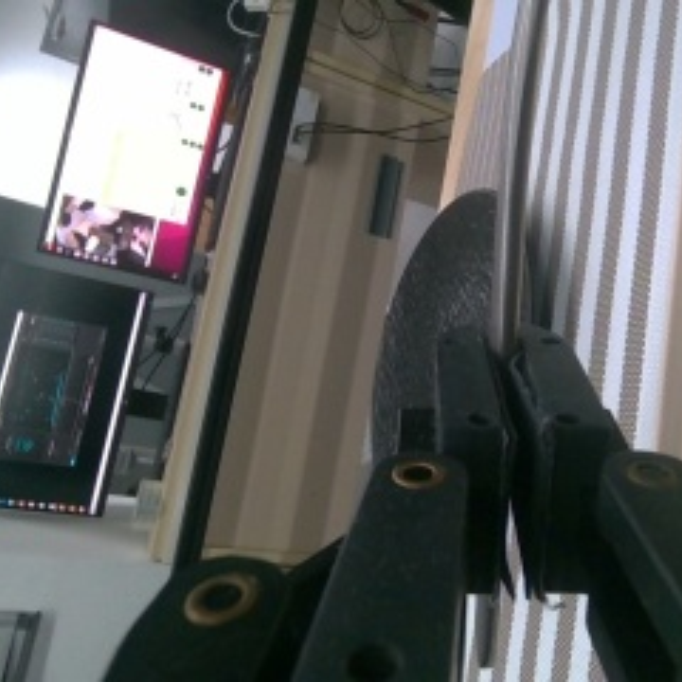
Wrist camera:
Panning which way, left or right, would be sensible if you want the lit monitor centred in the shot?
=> left
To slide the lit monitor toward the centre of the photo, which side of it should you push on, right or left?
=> left
